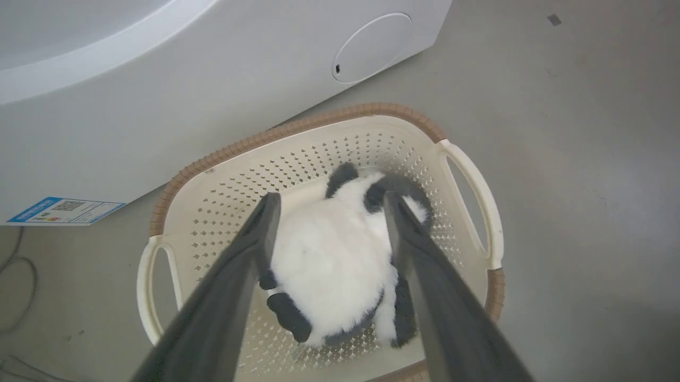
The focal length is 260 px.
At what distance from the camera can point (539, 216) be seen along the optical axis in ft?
1.15

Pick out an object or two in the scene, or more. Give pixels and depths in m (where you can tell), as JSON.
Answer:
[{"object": "basket", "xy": [319, 159]}, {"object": "plush toy", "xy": [334, 255], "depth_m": 0.250}]

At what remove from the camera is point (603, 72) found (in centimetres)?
37.3

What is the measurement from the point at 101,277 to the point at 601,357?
739 millimetres

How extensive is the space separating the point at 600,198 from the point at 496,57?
0.25 metres

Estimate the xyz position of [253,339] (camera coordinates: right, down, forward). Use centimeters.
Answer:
(-9.6, 17.6, 29.4)

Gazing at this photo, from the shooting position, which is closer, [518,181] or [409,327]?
[409,327]

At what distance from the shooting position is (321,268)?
246 mm

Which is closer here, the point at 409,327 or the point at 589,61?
the point at 409,327

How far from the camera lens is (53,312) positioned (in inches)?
16.38

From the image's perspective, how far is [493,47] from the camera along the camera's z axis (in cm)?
40.0

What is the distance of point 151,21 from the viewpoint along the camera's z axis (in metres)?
0.18

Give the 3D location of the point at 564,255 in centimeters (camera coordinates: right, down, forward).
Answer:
(30.6, 9.3, 33.6)

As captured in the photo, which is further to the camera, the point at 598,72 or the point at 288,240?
the point at 598,72

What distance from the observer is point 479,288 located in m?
0.22

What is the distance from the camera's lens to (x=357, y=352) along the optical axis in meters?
0.25

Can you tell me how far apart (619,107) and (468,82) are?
22.5 cm

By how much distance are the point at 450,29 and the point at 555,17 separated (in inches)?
6.88
